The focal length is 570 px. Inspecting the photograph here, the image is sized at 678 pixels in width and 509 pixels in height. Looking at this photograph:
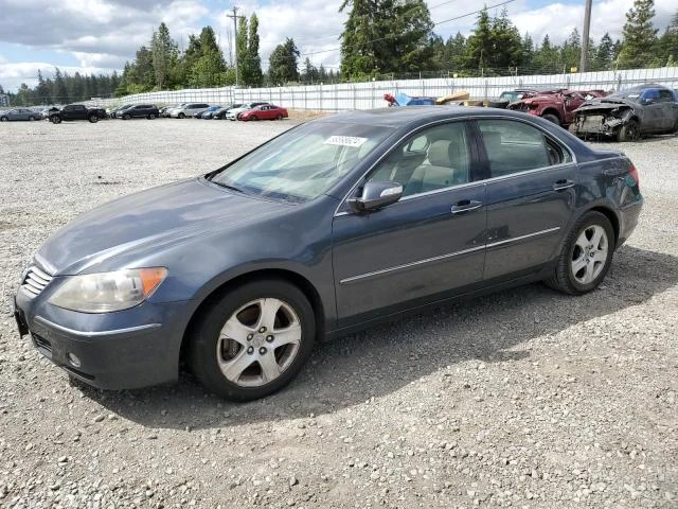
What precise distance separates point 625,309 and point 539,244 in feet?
2.97

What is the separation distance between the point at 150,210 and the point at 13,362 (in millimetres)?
1357

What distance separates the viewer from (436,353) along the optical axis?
384cm

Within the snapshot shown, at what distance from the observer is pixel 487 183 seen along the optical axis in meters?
4.05

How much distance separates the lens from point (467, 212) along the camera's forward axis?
391 centimetres

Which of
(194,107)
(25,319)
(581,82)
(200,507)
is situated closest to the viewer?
(200,507)

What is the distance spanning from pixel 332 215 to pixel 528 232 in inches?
67.0

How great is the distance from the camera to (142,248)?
306 cm

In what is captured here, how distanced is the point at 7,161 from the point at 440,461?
57.0 ft

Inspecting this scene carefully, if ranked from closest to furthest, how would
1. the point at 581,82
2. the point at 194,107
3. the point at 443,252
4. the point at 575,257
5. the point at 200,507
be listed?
the point at 200,507 → the point at 443,252 → the point at 575,257 → the point at 581,82 → the point at 194,107

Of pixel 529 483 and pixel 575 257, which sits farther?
pixel 575 257

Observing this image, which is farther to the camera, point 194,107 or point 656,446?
point 194,107

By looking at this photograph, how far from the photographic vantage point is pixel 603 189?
15.4 feet

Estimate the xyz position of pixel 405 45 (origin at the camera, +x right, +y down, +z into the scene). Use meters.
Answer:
(8.36, -26.41, 72.50)

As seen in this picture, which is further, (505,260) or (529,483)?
(505,260)

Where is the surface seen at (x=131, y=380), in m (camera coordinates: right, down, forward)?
(-1.07, 0.65, 2.96)

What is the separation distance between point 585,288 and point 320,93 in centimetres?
4795

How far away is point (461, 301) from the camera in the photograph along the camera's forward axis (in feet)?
13.5

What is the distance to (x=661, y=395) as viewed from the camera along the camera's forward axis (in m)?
3.30

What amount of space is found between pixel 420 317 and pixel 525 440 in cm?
164

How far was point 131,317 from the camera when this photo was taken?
9.37ft

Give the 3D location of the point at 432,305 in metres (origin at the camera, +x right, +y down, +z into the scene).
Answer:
(0.64, 0.35, 3.93)

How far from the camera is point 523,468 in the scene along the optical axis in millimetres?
2693
